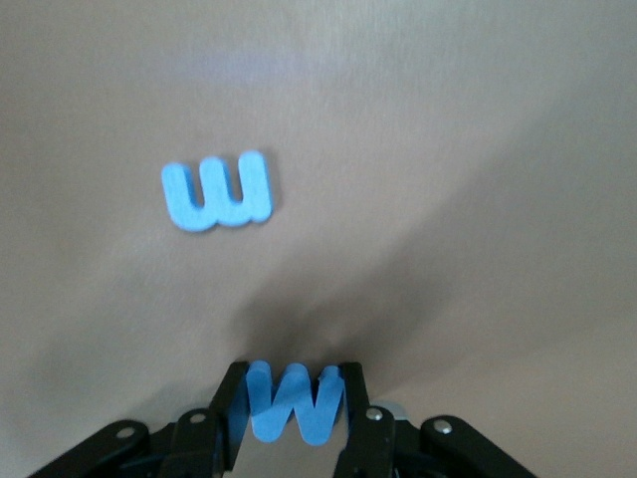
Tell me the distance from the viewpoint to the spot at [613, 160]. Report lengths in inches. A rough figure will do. 6 inches
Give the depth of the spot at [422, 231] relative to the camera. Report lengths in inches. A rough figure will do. 6 inches
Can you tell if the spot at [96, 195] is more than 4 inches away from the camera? yes
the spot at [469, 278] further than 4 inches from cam yes
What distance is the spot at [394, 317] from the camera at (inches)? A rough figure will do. 6 inches
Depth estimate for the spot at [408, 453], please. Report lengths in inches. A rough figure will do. 4 inches
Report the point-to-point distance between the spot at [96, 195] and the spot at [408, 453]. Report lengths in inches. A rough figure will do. 5 inches
